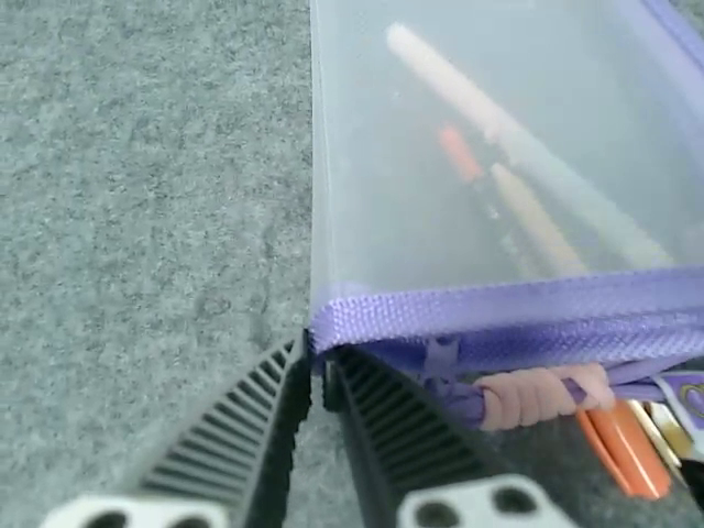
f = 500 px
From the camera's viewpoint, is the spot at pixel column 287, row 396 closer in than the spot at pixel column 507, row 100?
Yes

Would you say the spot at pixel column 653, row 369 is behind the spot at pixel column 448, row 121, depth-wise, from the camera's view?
No

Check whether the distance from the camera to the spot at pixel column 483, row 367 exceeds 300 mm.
No

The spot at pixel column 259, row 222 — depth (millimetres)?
191

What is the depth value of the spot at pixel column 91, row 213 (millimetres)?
196

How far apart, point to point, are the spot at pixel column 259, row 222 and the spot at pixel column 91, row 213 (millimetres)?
67

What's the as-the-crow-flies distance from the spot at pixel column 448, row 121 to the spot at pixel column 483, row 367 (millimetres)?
96

